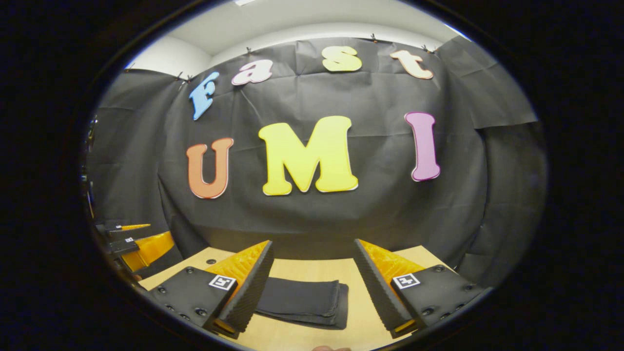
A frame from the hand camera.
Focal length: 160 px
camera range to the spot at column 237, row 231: 57.7 cm.
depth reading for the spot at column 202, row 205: 54.2 cm.
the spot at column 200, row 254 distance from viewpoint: 54.2 cm.
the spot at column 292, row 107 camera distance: 56.3 cm.
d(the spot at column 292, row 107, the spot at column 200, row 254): 90.2 cm.
